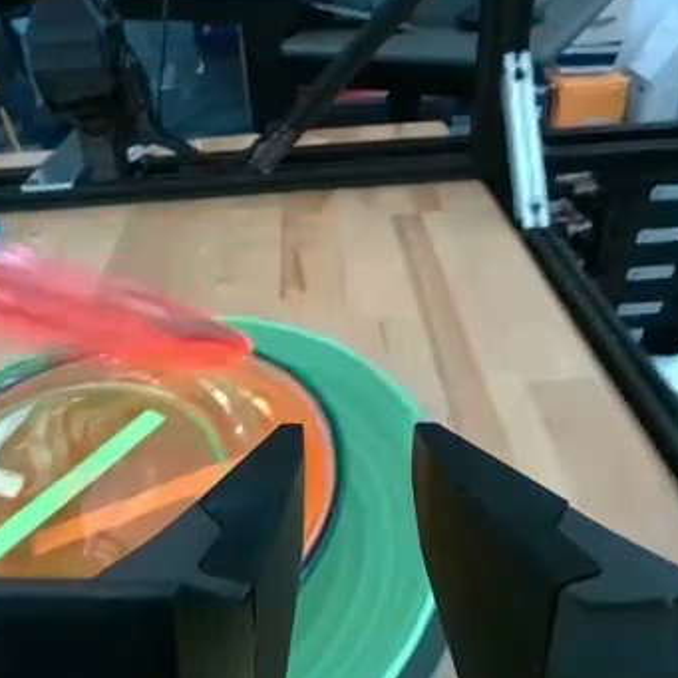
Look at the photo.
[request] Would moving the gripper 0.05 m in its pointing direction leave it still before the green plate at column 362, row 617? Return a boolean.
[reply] True
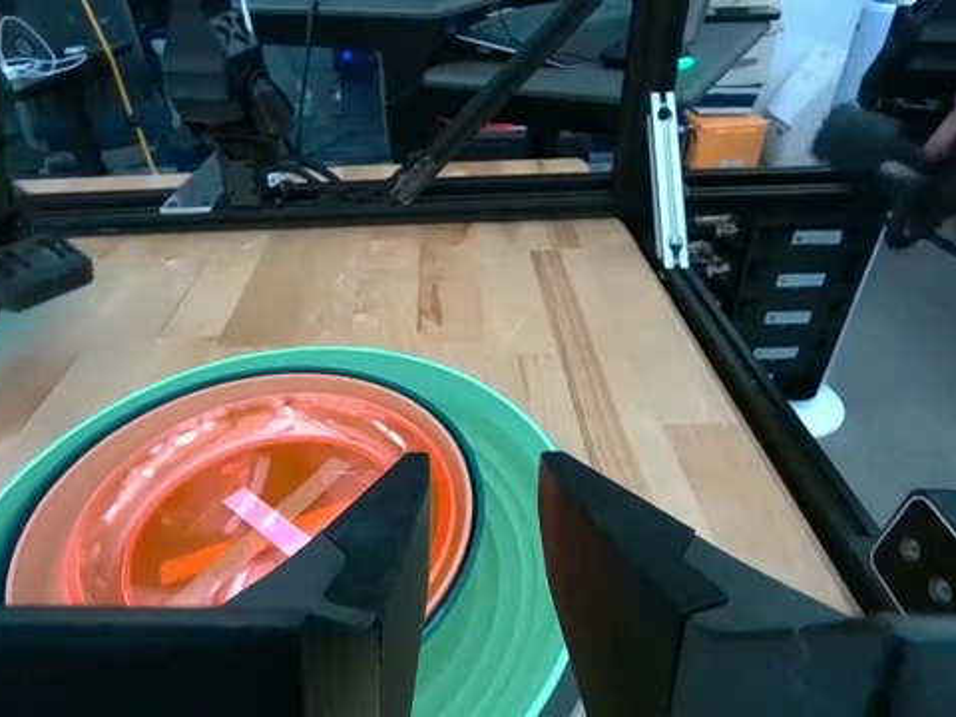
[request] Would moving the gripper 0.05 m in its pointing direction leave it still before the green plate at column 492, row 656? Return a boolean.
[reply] True
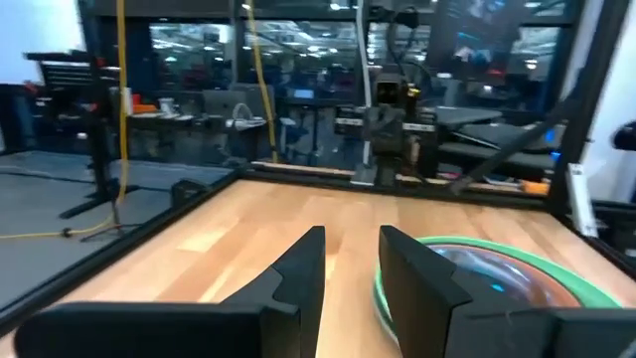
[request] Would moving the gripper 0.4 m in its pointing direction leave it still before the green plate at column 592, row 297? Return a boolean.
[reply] False
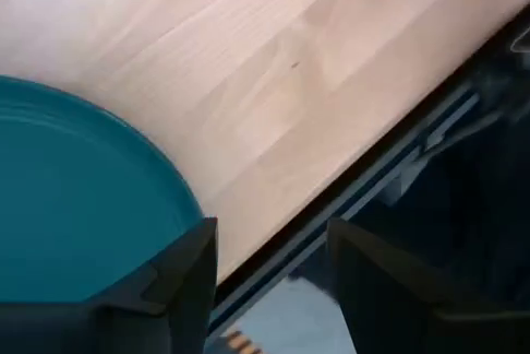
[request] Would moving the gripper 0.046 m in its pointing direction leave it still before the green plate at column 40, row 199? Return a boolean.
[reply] True
